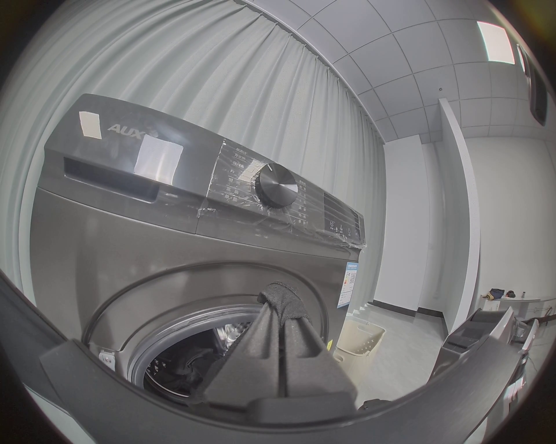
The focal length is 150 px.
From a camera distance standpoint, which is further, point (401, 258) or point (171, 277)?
point (401, 258)

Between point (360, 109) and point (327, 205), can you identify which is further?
point (360, 109)

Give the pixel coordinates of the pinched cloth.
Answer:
[282,296]

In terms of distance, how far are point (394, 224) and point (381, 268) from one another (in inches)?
28.53

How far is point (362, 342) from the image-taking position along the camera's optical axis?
660 mm

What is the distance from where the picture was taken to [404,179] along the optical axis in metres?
1.994

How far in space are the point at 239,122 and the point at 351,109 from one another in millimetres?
1753

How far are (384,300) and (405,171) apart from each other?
6.988 ft

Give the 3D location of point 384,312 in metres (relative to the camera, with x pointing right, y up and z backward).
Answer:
(1.528, -1.288, -1.647)

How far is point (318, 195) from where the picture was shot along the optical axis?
25.8 centimetres

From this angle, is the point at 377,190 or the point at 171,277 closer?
the point at 171,277

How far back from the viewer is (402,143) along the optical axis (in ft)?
6.793

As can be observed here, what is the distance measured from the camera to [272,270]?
0.663 ft

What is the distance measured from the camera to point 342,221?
29.3 centimetres

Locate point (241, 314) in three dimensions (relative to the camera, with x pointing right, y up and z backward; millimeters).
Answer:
(-47, -122, -175)

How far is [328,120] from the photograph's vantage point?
3.934 ft

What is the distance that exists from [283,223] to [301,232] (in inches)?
1.48

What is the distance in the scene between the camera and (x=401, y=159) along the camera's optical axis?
207.1cm
